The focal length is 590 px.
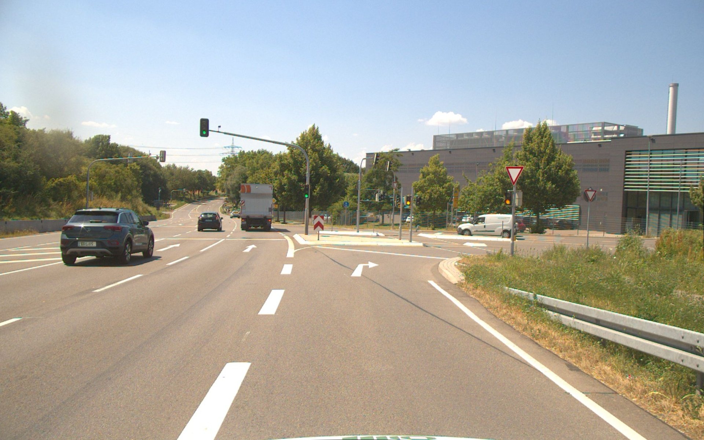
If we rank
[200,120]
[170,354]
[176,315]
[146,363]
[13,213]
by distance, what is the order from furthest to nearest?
1. [13,213]
2. [200,120]
3. [176,315]
4. [170,354]
5. [146,363]

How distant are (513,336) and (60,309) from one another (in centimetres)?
685

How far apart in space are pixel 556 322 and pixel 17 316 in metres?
7.57

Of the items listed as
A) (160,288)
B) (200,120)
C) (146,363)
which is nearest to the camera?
(146,363)

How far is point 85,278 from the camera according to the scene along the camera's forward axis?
13414 mm

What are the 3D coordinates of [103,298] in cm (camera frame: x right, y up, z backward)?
(-443, -136, -1032)

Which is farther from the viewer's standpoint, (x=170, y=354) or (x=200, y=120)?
(x=200, y=120)

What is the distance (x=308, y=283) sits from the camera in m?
13.0

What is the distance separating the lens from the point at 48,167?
52.2m

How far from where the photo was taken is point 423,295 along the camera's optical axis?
11282 millimetres

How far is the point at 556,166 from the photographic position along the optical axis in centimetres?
5345

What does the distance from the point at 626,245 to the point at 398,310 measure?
780 inches

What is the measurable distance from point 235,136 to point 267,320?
97.0ft

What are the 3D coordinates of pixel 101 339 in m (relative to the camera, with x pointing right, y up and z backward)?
(-3.08, -1.41, -7.10)

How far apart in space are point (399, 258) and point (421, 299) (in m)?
10.3

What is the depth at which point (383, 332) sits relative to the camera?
7.79 metres

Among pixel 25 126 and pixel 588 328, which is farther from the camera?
pixel 25 126

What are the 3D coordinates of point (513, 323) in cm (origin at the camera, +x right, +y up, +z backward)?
(226, -147, -858)

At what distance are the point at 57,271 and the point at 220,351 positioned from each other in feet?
32.9

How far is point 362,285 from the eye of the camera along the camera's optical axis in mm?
12590

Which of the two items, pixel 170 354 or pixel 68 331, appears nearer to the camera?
pixel 170 354

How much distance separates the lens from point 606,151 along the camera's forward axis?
3147 inches

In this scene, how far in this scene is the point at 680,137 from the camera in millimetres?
68410
